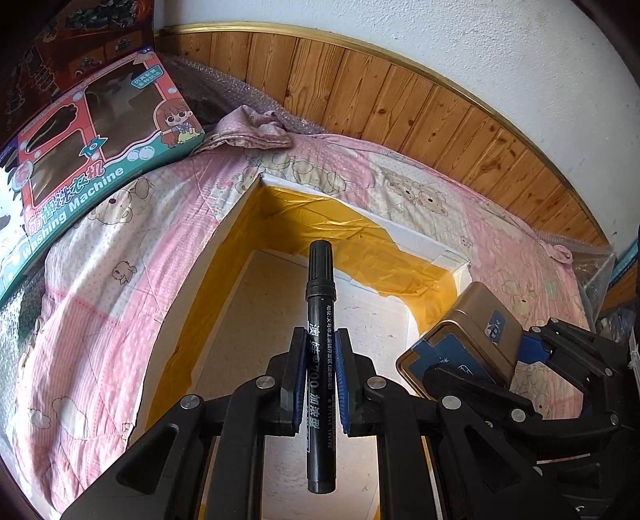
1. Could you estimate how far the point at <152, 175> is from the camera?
approximately 26.9 cm
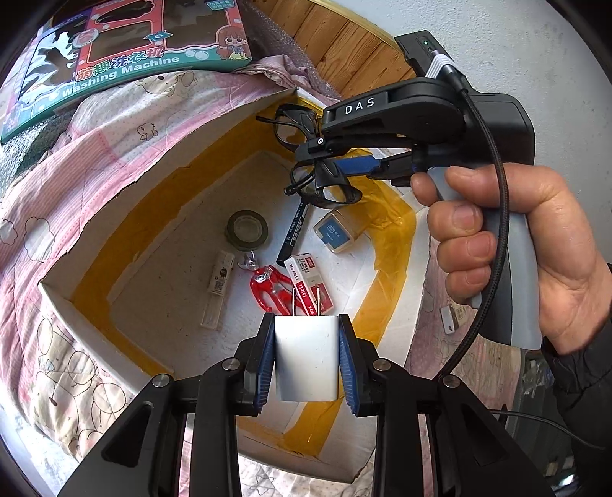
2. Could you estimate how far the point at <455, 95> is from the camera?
approximately 7.8 cm
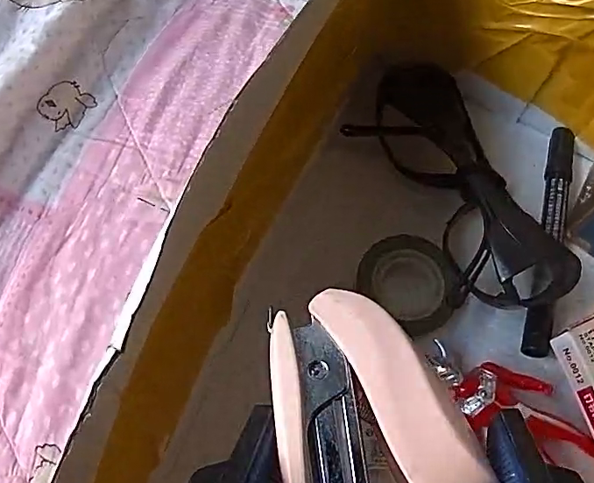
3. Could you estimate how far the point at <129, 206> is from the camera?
approximately 26.3 cm
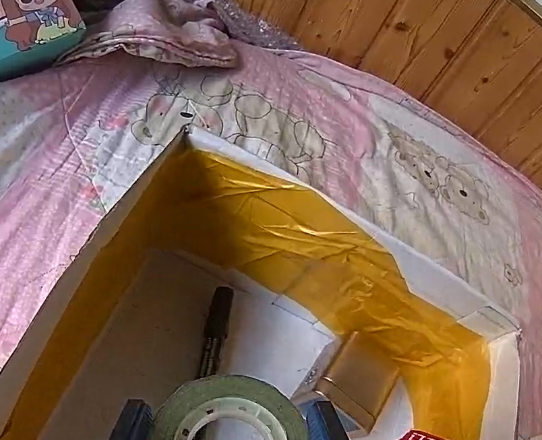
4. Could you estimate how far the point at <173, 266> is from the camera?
approximately 27.9 cm
